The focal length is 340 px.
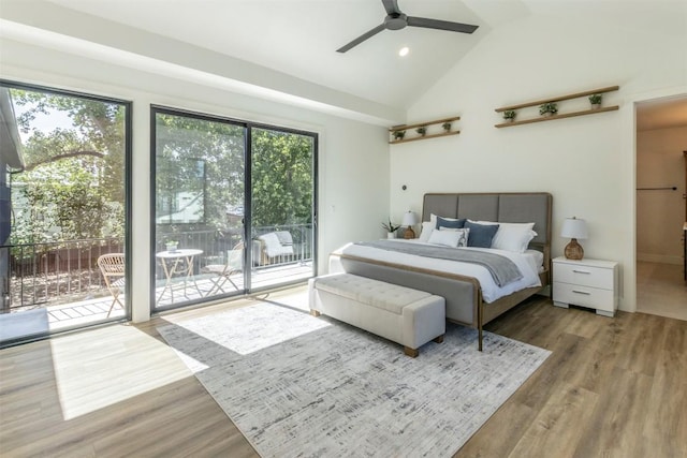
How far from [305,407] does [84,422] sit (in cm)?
131

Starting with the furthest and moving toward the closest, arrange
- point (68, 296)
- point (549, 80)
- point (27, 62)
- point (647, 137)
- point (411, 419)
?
point (647, 137)
point (549, 80)
point (68, 296)
point (27, 62)
point (411, 419)

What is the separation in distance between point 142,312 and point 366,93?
428 cm

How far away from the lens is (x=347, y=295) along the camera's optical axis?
3.33m

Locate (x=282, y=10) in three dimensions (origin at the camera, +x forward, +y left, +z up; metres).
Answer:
(3.45, 0.62, 2.24)

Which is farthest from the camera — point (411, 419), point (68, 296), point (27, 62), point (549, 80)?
point (549, 80)

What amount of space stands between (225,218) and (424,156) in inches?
137

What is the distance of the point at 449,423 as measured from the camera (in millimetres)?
1987

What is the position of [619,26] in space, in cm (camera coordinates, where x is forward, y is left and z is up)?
(386, -317, 232)

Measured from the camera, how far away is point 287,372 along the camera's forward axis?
257 centimetres

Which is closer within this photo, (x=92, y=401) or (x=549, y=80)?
(x=92, y=401)

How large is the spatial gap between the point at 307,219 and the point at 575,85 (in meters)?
4.01

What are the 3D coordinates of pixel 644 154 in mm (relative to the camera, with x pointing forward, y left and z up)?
(6480, -5788, 1424)

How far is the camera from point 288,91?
4336 mm

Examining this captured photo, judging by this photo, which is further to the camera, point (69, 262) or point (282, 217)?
point (282, 217)

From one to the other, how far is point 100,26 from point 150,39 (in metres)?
0.40

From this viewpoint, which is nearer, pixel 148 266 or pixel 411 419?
pixel 411 419

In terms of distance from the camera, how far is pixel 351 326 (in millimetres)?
3492

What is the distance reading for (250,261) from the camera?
4590mm

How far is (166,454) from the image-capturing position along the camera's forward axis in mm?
1753

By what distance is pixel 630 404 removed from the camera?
7.01ft

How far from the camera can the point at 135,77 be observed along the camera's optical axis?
3.53m

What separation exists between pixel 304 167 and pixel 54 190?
2.99m
